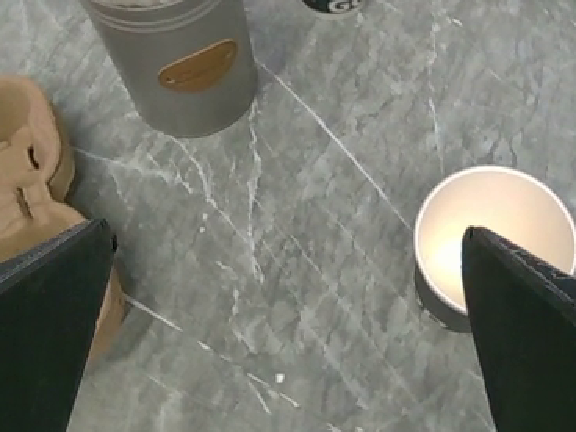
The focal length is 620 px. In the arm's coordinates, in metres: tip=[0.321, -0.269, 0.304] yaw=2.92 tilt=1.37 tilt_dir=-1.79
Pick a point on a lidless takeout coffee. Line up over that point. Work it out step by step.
Lidless takeout coffee: at (500, 201)
Going straight down, the gripper lands at: (318, 398)
Error right in the picture ≈ 0.111 m
Error up in the picture ≈ 0.100 m
Picture right, in the arm's axes = (cos(yaw), sin(yaw)) = (cos(2.92), sin(2.92)) = (-0.976, 0.220)
Picture up, in the arm's axes = (-sin(yaw), cos(yaw)) = (-0.220, -0.976)
Move = error right × picture right + error up × picture up = 0.111 × (-0.976, 0.220) + 0.100 × (-0.220, -0.976) = (-0.130, -0.073) m
New position = tip + move = (0.321, -0.269) + (-0.130, -0.073) = (0.191, -0.342) m
Distance to move = √((-0.130)² + (-0.073)²) = 0.149 m
Already lined up (within 0.02 m)? 0.149 ≥ 0.02, so no
